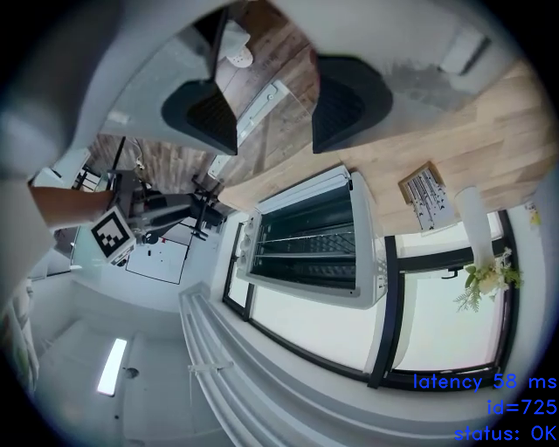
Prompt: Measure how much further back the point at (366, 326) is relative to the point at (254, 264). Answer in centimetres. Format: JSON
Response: {"estimate_cm": 29}

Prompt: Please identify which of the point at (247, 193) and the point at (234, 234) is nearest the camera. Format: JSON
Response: {"estimate": "point at (247, 193)"}

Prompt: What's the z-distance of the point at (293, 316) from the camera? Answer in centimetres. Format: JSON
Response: {"estimate_cm": 120}

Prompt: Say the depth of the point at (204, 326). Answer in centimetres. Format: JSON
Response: {"estimate_cm": 147}

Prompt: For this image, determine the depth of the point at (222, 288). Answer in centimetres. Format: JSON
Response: {"estimate_cm": 232}

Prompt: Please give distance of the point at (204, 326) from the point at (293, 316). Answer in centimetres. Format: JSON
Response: {"estimate_cm": 136}

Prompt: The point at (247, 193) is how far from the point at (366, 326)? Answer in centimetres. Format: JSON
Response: {"estimate_cm": 121}

